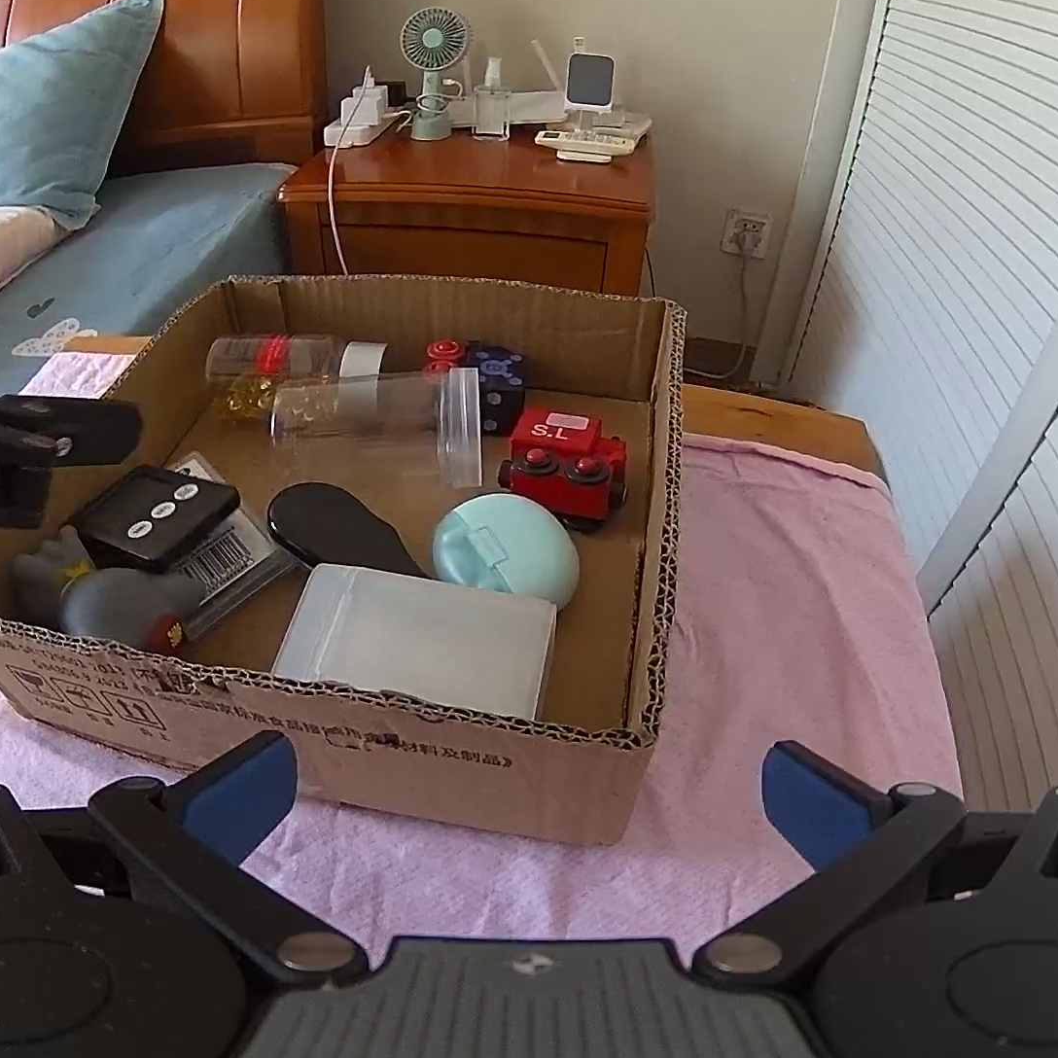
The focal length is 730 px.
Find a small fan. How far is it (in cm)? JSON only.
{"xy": [436, 45], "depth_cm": 82.4}
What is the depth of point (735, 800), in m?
0.248
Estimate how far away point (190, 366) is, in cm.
34.3
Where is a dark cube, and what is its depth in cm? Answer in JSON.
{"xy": [499, 380], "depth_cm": 33.8}
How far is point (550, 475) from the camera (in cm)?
29.2
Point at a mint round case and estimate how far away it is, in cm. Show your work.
Pixel: (506, 552)
Opposite edges: (435, 527), (578, 562)
Span in the image = √((578 - 435)² + (562 - 527)²) = 147 px
Actual span ≈ 5.7 cm
Depth = focal length · actual span / span in the image = 730 · 5.7 / 147 = 28.3 cm
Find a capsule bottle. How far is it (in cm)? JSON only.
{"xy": [285, 366], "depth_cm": 32.2}
